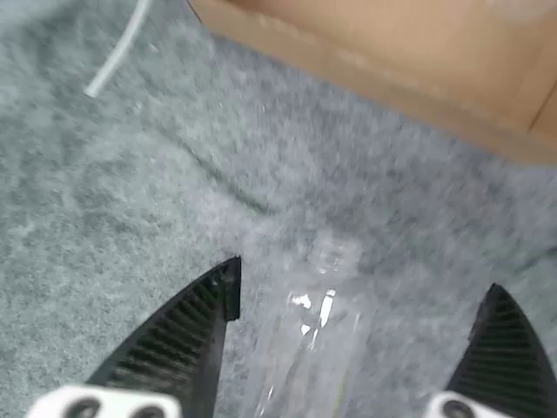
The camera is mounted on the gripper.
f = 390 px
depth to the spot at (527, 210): 7.0 in.
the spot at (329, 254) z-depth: 7.1 in.
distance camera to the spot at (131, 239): 7.1 in.
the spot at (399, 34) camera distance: 7.1 in.
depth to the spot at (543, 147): 6.2 in.
